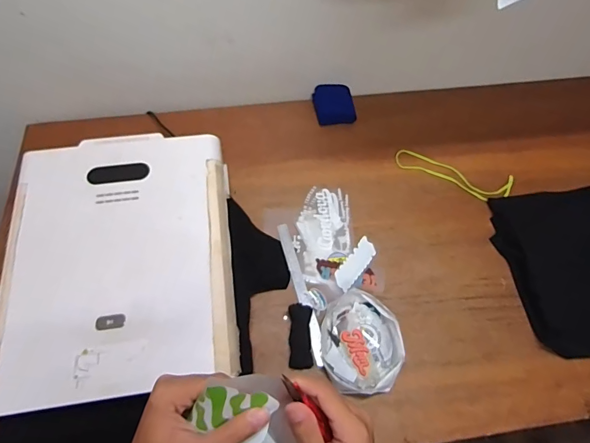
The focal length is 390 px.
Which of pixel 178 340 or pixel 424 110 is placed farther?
pixel 424 110

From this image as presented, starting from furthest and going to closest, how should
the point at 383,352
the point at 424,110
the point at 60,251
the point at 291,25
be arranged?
the point at 424,110
the point at 291,25
the point at 383,352
the point at 60,251

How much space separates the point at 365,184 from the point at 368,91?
314 millimetres

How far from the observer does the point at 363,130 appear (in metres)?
1.102

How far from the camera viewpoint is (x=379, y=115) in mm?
1120

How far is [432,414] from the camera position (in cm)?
78.0

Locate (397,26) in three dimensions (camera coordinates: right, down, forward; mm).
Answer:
(265, -503, 997)

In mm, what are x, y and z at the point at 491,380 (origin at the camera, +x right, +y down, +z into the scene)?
(411, 332, 810)

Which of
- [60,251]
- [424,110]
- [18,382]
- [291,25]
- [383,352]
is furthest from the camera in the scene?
[424,110]

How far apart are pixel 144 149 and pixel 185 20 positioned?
36.3cm

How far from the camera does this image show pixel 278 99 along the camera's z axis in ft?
3.773

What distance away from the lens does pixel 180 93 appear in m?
1.106

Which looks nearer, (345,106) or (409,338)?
(409,338)

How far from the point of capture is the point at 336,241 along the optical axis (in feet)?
3.068

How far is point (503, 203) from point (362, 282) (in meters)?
0.624

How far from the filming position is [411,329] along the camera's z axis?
84.4 centimetres

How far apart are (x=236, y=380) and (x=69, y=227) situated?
22.84 inches

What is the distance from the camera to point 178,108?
44.25 inches

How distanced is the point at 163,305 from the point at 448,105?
36.80 inches

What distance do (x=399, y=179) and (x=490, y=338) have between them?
436 millimetres

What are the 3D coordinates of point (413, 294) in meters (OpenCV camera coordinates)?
(0.269, 0.166, 0.877)

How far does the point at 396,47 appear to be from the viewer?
3.419 feet

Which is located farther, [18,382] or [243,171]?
[243,171]
